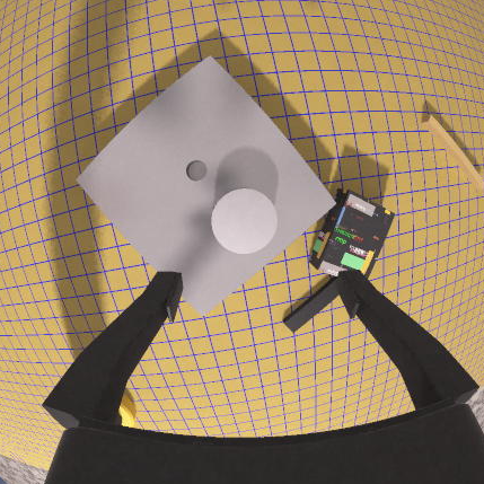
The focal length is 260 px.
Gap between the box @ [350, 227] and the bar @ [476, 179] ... 0.124m
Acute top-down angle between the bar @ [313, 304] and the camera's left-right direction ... 41°
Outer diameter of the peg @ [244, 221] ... 0.052m
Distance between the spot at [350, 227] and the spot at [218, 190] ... 0.126m
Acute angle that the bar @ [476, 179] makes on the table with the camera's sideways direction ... 30°
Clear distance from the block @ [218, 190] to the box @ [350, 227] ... 0.007m
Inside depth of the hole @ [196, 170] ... 0.018m
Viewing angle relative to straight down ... 14°
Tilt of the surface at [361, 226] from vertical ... 90°
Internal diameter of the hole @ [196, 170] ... 0.018m
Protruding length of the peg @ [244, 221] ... 0.020m
